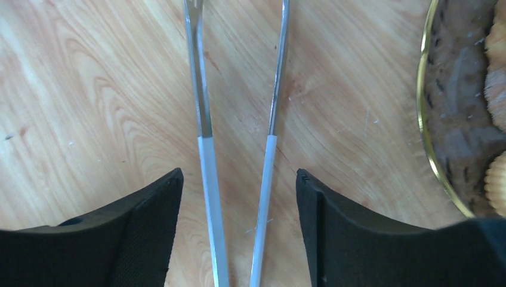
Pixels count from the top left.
Input: What is the current distance between the fingertips and the thin metal utensil located at (207, 164) (cm)? Round it. Reply in plain English.
Output: Roughly 4 cm.
